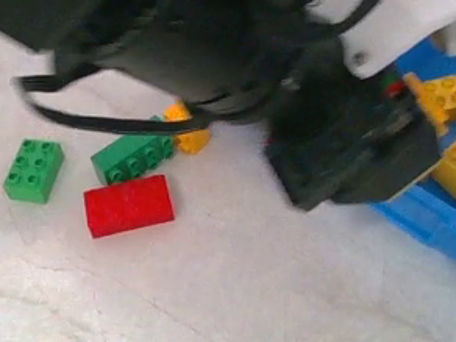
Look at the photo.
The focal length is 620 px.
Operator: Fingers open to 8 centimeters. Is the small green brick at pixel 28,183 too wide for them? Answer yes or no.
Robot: No
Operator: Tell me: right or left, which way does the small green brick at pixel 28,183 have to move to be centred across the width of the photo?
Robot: Right
